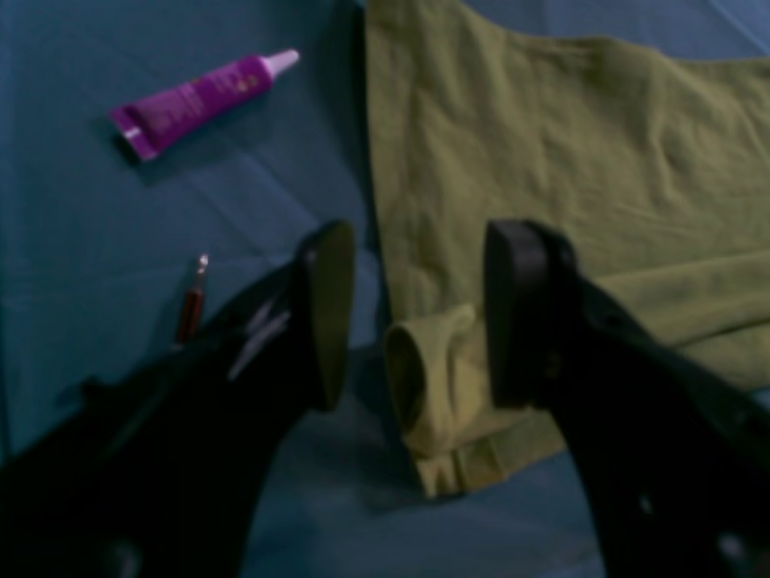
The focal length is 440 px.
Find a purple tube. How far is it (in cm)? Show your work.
Position in the image: (156, 119)
Edge pixels: (125, 137), (277, 77)
Size in pixels = √((277 - 125)² + (137 - 77)²) = 163 px
True size ≈ 7.1 cm
Depth = focal length × true size / size in pixels = 440 × 7.1 / 163 = 19.2 cm
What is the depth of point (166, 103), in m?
0.19
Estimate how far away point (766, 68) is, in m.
0.32
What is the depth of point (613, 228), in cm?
26.1
